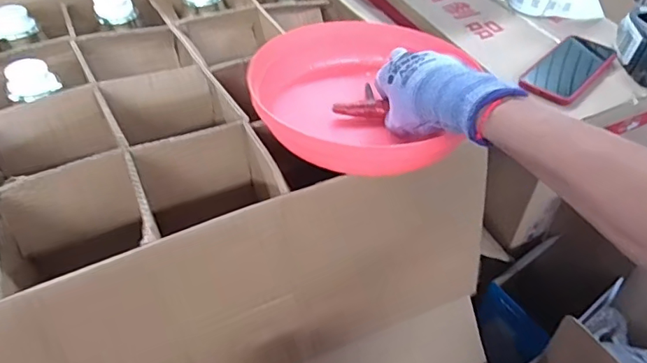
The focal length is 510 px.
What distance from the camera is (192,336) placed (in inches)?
18.49

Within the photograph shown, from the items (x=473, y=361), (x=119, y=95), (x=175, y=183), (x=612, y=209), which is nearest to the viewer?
(x=612, y=209)

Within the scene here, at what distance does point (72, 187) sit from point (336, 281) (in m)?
0.266

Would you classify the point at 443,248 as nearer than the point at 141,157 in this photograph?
No

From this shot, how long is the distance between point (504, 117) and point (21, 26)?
0.594m

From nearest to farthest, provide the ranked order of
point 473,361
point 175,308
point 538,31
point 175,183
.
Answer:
point 175,308 < point 175,183 < point 473,361 < point 538,31

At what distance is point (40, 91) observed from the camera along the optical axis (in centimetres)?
57.3

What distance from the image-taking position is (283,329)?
20.31 inches

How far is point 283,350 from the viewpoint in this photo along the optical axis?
53.4 centimetres

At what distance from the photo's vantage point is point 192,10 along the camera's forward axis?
2.315 feet

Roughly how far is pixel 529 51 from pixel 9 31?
716 millimetres

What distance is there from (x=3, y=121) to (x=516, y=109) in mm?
489

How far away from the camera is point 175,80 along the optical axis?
0.582 m

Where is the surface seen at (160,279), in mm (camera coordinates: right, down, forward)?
(-131, 79, 420)

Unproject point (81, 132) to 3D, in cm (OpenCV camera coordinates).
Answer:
(-26.6, -5.4, 57.6)

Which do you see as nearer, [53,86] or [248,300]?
[248,300]

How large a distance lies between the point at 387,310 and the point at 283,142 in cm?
26.5

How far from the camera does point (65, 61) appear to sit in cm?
61.7

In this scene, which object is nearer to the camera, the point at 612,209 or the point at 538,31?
the point at 612,209

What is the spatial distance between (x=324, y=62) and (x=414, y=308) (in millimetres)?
317

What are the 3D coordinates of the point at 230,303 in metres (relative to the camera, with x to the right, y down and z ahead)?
(-0.082, 0.109, 0.460)

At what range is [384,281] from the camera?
56.7cm

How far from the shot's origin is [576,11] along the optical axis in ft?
2.765
